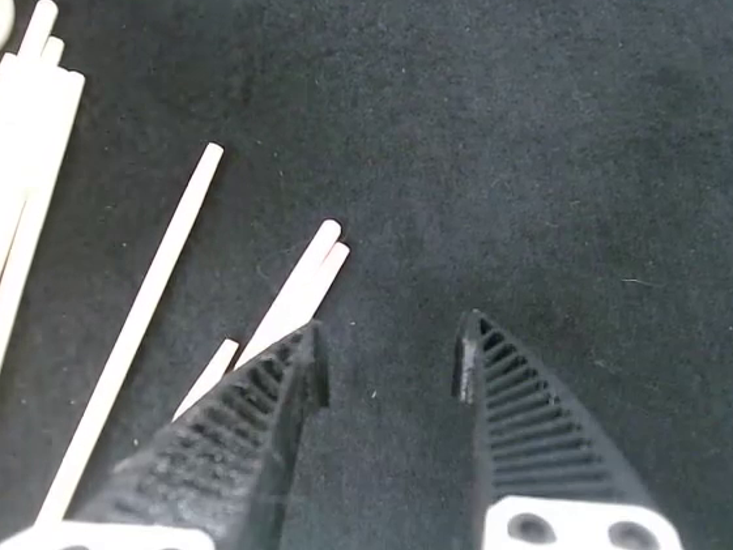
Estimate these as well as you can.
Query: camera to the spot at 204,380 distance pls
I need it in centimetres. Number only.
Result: 16.2
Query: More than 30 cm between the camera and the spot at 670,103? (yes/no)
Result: no
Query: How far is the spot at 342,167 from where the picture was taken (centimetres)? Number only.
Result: 17.3
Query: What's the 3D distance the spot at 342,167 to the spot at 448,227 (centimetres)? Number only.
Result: 3.6
